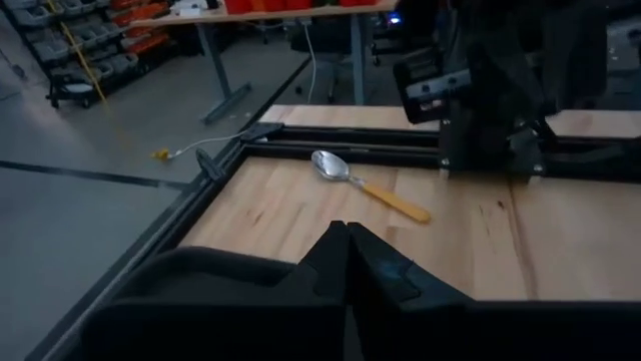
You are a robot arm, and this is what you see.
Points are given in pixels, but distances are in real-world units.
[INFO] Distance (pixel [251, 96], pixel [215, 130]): 0.60m
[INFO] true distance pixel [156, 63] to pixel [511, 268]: 4.67m
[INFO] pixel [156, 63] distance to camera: 4.07m
